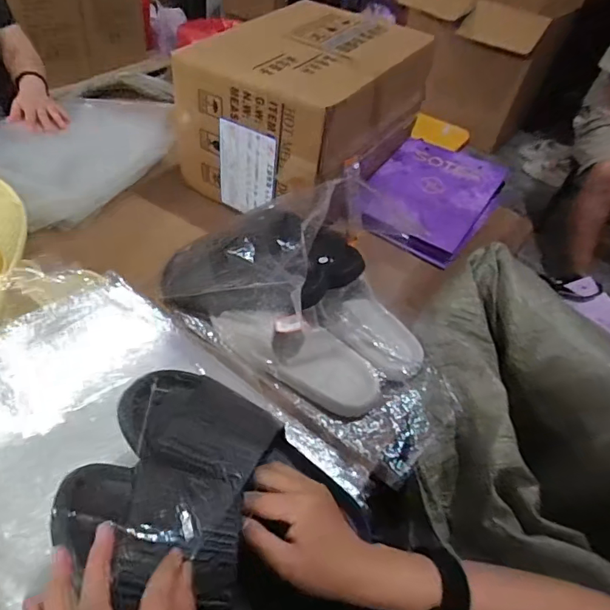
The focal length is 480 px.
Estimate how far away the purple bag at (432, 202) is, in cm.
88.9
